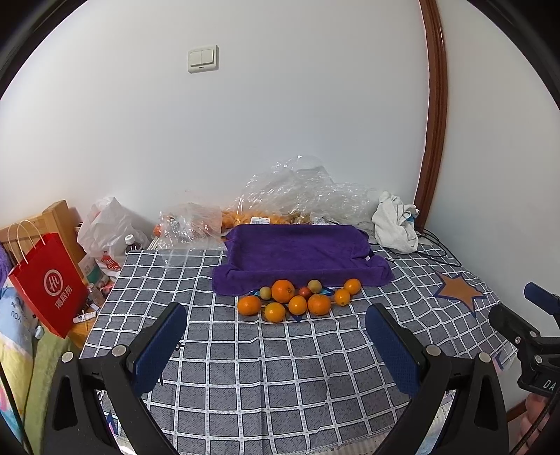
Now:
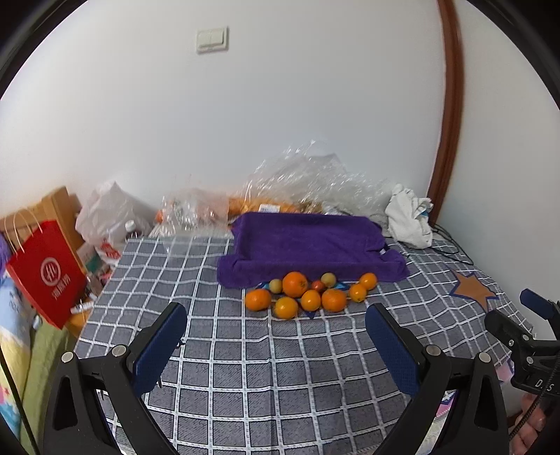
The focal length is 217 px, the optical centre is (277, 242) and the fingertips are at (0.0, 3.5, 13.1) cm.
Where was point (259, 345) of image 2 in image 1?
[250, 346]
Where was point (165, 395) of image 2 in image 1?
[166, 392]
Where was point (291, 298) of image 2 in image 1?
[279, 303]
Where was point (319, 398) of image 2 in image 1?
[305, 392]
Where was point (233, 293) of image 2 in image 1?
[227, 300]
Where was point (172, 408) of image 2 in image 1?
[172, 404]
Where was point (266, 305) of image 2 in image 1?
[257, 310]
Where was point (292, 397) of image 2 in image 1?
[280, 391]
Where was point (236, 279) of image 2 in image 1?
[229, 287]
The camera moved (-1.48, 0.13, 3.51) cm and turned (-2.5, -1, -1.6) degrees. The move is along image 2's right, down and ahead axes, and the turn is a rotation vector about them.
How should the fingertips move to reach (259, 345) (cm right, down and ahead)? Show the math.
Match in image 1: (250, 346)
Lens distortion: small
Corrected for the turn = (250, 346) rotated by (2.5, 1, 1.6) degrees = (252, 334)
Parallax in y = 334 - 345 = -11 px
Pixels from centre = 334 - 242 = 92 px
Depth = (focal length * move down - pixels from centre * move ahead) / parallax = (217 * 0.13 - 92 * 3.51) / (-11) = (28.21 - 322.92) / (-11) = -294.71 / (-11) = 26.8 cm
Right of the camera: about -2.4 cm
Down from the camera: about 13.9 cm
From the fingertips = (right, down, depth) - fingertips = (-2.4, 13.9, 26.8) - (0.0, 3.5, 13.1) = (-2.4, 10.4, 13.7) cm
Between the fingers? no
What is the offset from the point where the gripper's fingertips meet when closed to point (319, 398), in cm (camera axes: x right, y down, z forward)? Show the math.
Match in image 1: (305, 392)
Lens distortion: too large to triangulate
Depth: about 21.0 cm
Right of the camera: about 5.1 cm
Down from the camera: about 18.9 cm
From the fingertips = (right, down, depth) - fingertips = (5.1, 18.9, 21.0) - (0.0, 3.5, 13.1) = (5.1, 15.4, 7.9) cm
Between the fingers? no
